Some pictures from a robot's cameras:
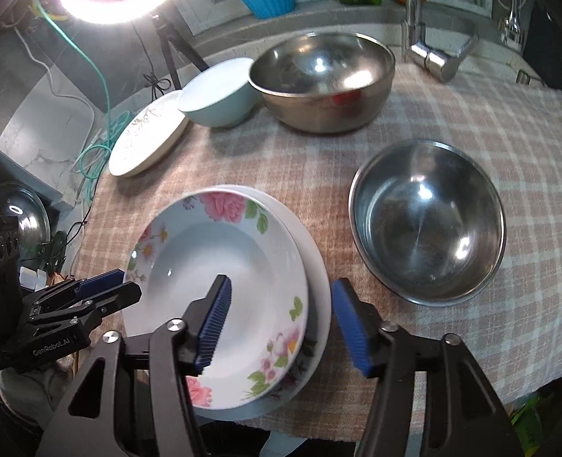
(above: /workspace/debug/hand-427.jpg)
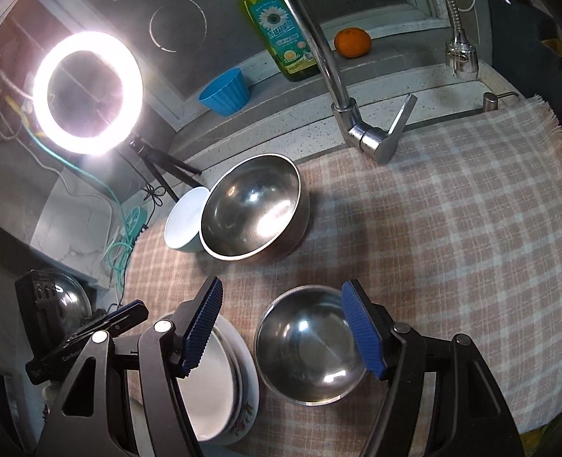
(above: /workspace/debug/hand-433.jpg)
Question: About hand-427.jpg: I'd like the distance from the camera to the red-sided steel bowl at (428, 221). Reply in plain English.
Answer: Roughly 14.7 centimeters.

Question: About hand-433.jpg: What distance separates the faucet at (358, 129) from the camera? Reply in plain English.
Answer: About 27.1 centimeters from the camera.

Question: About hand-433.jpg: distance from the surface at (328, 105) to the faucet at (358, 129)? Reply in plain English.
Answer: Just about 16.5 centimeters.

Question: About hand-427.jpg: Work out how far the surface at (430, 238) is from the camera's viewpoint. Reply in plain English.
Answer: Around 14.5 centimeters.

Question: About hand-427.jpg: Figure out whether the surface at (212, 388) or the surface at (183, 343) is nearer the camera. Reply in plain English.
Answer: I'd say the surface at (183, 343).

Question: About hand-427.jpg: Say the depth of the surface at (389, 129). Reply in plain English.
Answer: Its depth is about 20.3 centimeters.

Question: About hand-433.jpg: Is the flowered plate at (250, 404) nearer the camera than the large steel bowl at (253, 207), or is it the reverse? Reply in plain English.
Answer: It's the flowered plate.

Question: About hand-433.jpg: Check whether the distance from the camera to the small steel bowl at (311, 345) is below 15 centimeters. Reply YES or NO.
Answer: NO

